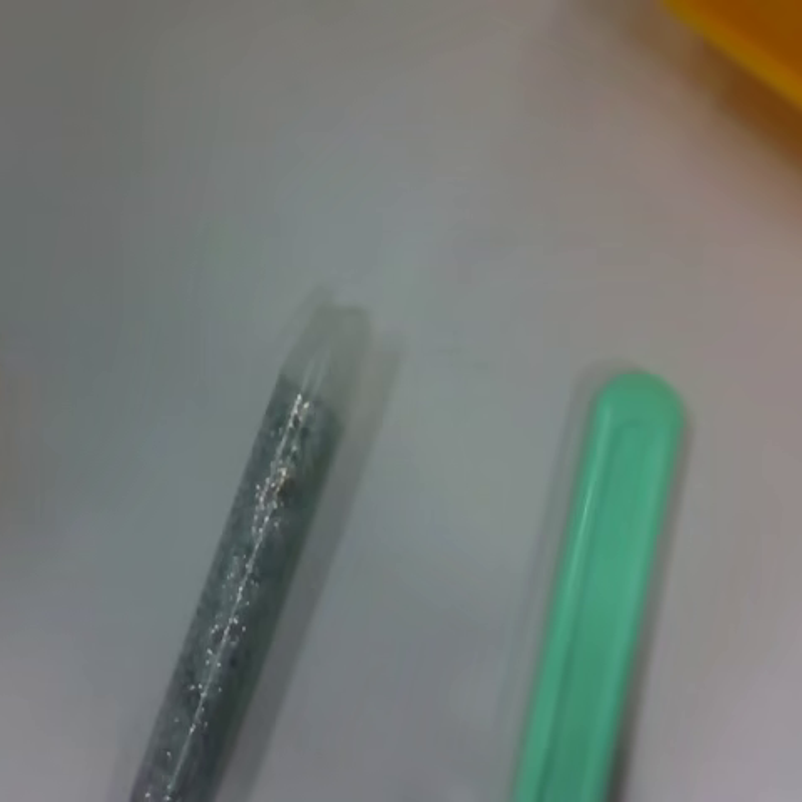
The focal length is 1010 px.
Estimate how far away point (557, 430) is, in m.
0.190
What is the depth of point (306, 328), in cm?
19.4
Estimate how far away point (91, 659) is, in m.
0.192
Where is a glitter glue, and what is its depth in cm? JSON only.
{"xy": [281, 485], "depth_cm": 18.7}
